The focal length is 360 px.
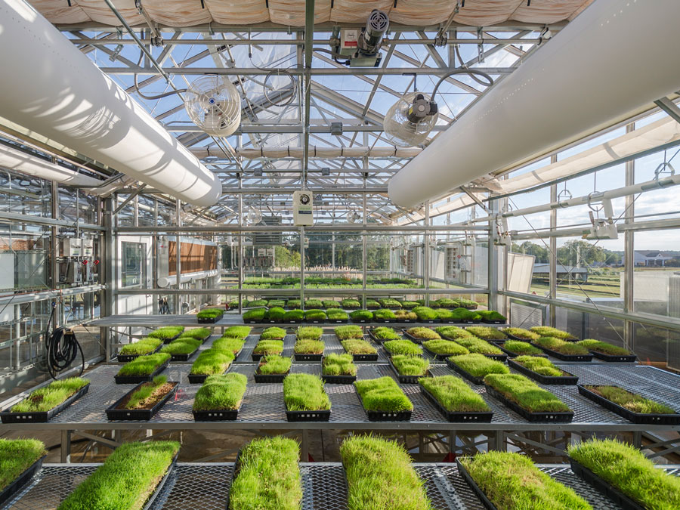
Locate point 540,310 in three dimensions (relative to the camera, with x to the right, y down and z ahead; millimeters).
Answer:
(3331, 939, 6341)

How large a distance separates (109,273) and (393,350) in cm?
561

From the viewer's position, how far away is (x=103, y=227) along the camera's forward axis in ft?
20.6

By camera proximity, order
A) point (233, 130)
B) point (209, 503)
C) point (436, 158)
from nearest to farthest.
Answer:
point (209, 503) < point (233, 130) < point (436, 158)

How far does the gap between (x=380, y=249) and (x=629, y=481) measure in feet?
19.9

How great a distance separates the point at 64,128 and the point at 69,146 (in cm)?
34

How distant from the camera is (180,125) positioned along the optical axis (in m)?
5.35

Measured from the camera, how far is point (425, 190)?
4431mm

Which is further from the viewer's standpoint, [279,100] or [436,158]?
[279,100]

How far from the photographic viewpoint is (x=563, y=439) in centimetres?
391

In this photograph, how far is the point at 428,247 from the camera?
7280mm

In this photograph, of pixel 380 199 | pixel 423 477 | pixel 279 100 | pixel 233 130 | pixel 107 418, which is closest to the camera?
pixel 423 477

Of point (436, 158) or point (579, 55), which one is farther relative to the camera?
point (436, 158)

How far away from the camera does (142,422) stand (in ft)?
7.60

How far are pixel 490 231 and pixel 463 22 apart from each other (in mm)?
4762

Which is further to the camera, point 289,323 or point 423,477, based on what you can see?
point 289,323

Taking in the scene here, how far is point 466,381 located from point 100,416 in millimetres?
2937

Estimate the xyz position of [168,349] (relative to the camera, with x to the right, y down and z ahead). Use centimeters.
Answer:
(-182, 99, 359)

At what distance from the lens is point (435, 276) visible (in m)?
8.14

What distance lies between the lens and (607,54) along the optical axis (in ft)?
6.13

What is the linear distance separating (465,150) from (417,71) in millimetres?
940

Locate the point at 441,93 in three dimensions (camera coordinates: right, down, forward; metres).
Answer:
(1.43, -2.33, 5.28)

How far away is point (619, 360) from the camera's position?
3925 mm
